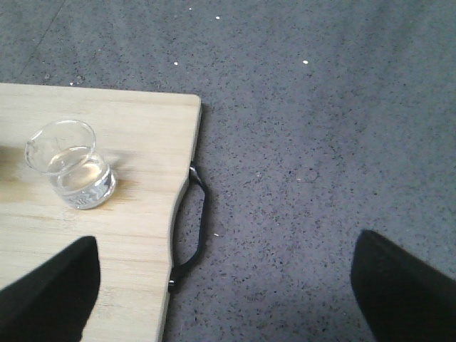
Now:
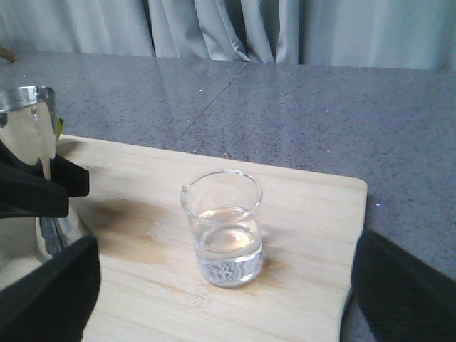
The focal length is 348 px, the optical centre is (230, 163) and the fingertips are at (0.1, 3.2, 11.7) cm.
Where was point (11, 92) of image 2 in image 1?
out of view
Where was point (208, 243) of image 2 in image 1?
[63, 185]
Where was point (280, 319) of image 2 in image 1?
[130, 223]
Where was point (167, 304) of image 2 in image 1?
[40, 231]
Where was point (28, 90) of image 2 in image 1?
out of view
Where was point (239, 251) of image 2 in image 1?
[91, 182]
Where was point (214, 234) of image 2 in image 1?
[67, 176]
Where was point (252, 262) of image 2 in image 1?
[105, 186]
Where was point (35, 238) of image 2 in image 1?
out of view
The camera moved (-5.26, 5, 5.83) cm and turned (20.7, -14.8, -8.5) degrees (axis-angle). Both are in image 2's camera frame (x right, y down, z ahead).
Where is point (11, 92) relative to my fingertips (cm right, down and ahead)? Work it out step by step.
Same point in image 1: out of view, so can't triangulate
Depth by eye: about 22.3 cm
Right of the camera = (x - centre x) * depth / focal length = (11 - 230) * 22.3 / 348 = -14.0 cm
Down from the camera = (y - centre y) * depth / focal length = (92 - 163) * 22.3 / 348 = -4.5 cm
Offset = (right, down, depth) - fingertips = (-14.0, -4.5, 22.3) - (0.1, 3.2, 11.7) = (-14.1, -7.7, 10.6) cm
Between the fingers? no
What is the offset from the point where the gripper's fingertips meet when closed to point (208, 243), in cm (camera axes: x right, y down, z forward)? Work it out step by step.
Same point in image 1: (63, 185)
Lens distortion: small
Corrected for the turn = (63, 185) rotated by (-20.7, 14.8, 8.5) degrees = (145, 293)
Disparity in x = 145 - 208 = -63 px
Pixels from centre = 145 - 230 = -85 px
Depth = (focal length * move right - pixels from centre * move ahead) / disparity = (348 * (-5.26) - (-85) * 5.83) / (-63) = (-1830.48 - (-495.55)) / (-63) = -1334.93 / (-63) = 21.2 cm
Right of the camera = (x - centre x) * depth / focal length = (208 - 230) * 21.2 / 348 = -1.3 cm
Down from the camera = (y - centre y) * depth / focal length = (243 - 163) * 21.2 / 348 = 4.9 cm
Offset = (right, down, depth) - fingertips = (-1.3, 4.9, 21.2) - (0.1, 3.2, 11.7) = (-1.4, 1.7, 9.5) cm
Between the fingers? no
